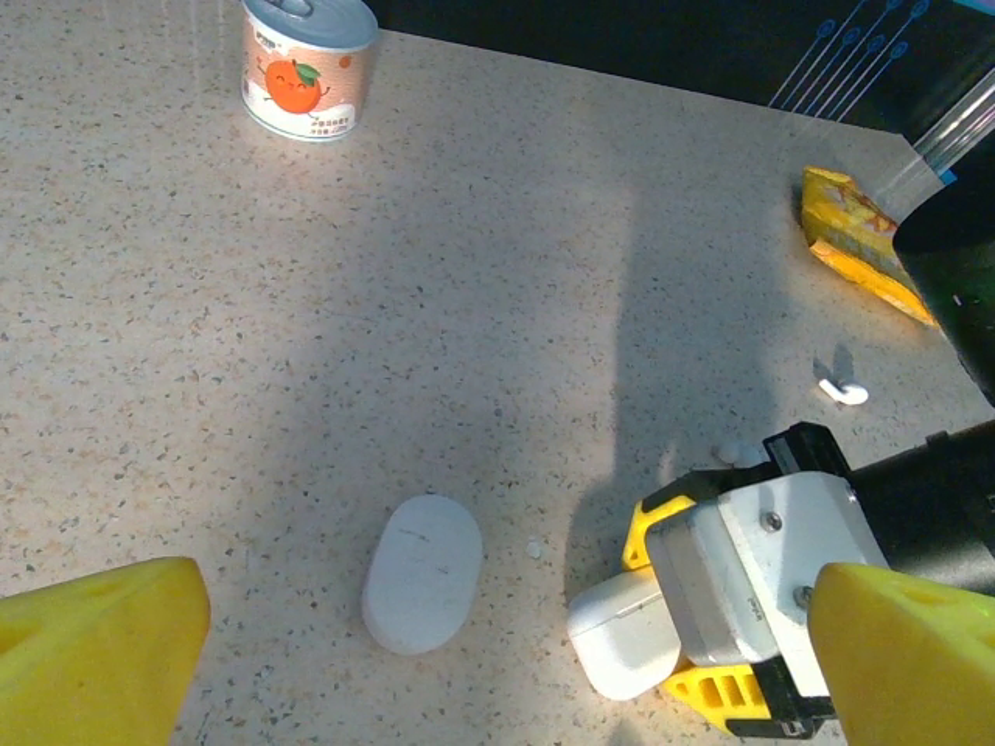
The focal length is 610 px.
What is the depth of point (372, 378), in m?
0.297
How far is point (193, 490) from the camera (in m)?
0.240
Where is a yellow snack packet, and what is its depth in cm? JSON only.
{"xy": [863, 235], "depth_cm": 52.0}
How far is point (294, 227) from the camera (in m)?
0.332
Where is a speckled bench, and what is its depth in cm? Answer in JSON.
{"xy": [235, 342], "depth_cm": 28.2}
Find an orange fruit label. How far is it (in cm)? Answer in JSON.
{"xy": [307, 66], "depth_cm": 33.5}
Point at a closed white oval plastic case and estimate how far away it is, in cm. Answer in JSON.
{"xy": [423, 574], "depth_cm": 22.7}
